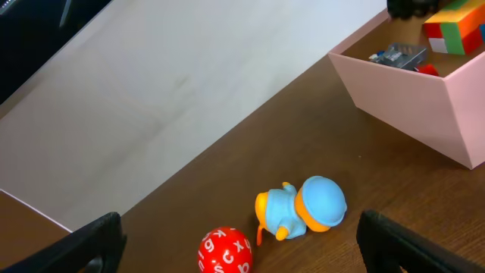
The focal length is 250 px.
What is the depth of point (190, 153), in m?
0.653
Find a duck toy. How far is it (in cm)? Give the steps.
Location: (303, 208)
Edge pixels: (257, 216), (344, 198)
Span in the image = √((344 - 257)² + (216 - 198)²) = 89 px
Real span ≈ 10.2 cm
Depth = focal length · real span / span in the image = 250 · 10.2 / 89 = 28.7 cm
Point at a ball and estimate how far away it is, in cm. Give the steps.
Location: (225, 250)
Edge pixels: (198, 249), (251, 249)
Span in the image = 251 - 198 = 53 px
Real span ≈ 6.0 cm
Depth = focal length · real span / span in the image = 250 · 6.0 / 53 = 28.3 cm
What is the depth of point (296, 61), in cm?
60.2
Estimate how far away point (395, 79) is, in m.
0.231
